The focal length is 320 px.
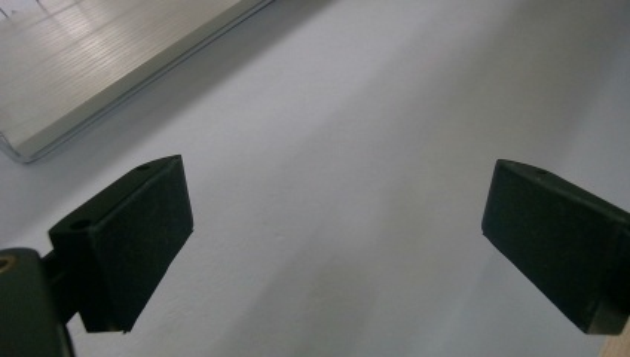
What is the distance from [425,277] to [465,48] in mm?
158

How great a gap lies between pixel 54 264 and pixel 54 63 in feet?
0.716

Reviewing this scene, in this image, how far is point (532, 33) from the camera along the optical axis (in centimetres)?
21.5

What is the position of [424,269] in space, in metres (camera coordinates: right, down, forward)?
(0.046, 0.039, 0.137)

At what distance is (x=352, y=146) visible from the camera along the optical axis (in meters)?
0.175

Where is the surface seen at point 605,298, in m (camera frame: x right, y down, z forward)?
(0.055, 0.023, 0.061)

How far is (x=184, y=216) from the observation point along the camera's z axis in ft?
0.311

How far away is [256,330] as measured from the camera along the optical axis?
12.9 centimetres

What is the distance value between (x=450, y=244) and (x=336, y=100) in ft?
0.342

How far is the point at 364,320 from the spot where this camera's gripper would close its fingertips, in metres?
0.052

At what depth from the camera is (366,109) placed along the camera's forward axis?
0.189 meters

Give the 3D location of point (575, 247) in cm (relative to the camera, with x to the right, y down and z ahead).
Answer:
(5.4, 1.4, 6.6)

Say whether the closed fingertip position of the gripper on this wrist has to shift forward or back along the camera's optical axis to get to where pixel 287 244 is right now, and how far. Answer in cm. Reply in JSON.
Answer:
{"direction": "forward", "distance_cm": 3.4}

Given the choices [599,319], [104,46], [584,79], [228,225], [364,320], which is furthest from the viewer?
[104,46]

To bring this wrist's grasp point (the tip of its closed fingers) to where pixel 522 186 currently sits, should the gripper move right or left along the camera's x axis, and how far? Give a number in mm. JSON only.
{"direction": "right", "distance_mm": 42}

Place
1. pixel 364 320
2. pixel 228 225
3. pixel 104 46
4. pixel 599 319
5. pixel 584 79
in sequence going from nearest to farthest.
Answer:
pixel 599 319
pixel 364 320
pixel 228 225
pixel 584 79
pixel 104 46

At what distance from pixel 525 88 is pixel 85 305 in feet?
0.739

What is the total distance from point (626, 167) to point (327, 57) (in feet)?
0.569

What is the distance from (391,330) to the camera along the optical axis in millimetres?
125

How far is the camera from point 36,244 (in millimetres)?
159

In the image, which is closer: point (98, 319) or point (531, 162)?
point (98, 319)

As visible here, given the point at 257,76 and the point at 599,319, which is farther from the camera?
the point at 257,76

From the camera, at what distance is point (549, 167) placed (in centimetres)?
15.9

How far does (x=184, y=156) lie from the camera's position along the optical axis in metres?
0.181

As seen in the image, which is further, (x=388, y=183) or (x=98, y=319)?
(x=388, y=183)

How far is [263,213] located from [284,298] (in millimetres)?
42

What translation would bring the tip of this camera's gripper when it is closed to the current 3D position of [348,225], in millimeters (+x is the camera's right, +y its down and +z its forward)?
(6, 14, 37)
